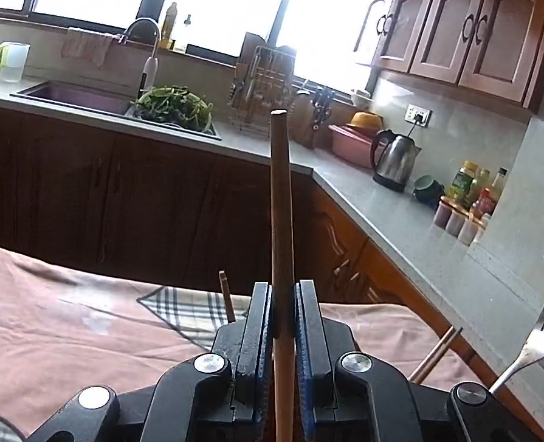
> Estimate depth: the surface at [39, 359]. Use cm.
34
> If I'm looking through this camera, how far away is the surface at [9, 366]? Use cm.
31
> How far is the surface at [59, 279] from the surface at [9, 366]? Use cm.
18
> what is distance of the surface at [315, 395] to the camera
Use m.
0.08
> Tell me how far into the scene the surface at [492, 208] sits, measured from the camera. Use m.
1.13
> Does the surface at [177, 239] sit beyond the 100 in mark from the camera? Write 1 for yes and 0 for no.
0
